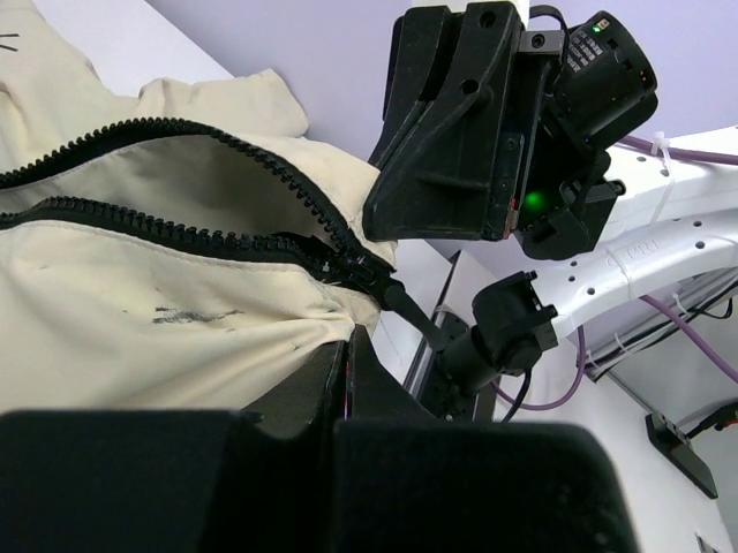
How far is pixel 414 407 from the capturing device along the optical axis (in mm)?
83

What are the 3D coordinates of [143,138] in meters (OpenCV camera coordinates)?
(-0.079, -0.050, 0.157)

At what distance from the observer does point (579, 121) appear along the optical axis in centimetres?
26.4

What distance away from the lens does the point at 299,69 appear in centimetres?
71.1

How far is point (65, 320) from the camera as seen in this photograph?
0.13 m

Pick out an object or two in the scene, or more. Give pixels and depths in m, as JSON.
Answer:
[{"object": "black zipper slider", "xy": [367, 274], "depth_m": 0.159}]

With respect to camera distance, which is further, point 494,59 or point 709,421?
point 709,421

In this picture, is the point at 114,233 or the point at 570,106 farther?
the point at 570,106

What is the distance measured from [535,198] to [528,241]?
1.23 inches

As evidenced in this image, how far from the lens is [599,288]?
42.7 centimetres

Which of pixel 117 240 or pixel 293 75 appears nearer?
pixel 117 240

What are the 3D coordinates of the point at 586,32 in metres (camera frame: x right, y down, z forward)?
(0.123, -0.139, 0.250)

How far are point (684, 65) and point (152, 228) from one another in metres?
0.67

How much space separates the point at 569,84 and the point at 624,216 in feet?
0.44

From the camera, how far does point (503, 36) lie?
18.6 cm

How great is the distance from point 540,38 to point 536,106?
0.03 m

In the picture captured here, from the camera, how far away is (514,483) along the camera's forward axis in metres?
0.03

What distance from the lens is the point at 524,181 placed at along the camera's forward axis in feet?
0.70
